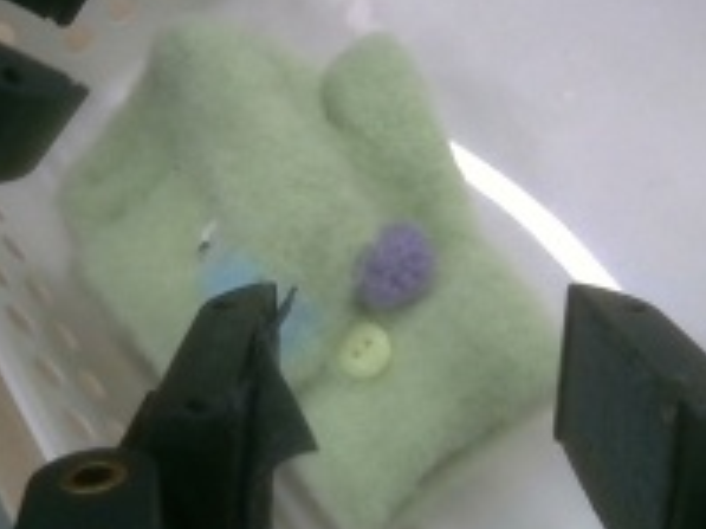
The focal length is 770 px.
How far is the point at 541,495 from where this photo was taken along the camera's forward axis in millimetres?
171

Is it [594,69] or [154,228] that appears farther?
[594,69]

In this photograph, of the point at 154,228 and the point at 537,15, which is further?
the point at 537,15

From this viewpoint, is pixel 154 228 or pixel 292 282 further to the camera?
pixel 154 228

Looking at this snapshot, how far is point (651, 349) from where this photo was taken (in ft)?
0.269

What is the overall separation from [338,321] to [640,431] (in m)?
0.078

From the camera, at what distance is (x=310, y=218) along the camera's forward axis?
144 mm

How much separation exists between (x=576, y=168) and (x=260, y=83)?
0.087 metres

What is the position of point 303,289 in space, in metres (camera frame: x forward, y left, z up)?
(0.146, 0.009, -0.005)

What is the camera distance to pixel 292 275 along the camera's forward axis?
14.5 centimetres

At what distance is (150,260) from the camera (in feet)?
0.538

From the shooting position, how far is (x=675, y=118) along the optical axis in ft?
0.635

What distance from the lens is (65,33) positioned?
220 mm

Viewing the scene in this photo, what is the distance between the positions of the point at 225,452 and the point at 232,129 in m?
0.092

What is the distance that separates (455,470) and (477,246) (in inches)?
1.76

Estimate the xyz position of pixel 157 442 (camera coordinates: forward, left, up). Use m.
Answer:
(0.070, 0.018, -0.016)

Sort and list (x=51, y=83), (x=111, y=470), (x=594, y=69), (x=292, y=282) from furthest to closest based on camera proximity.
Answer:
(x=594, y=69), (x=292, y=282), (x=51, y=83), (x=111, y=470)

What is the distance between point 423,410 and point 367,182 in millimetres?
46

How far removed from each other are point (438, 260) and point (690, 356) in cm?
7.6

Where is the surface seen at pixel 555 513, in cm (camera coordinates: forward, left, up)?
(16.9, -4.5, -5.5)

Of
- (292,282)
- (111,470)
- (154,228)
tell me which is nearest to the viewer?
(111,470)

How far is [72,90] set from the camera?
120 millimetres

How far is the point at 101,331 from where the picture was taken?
8.14 inches
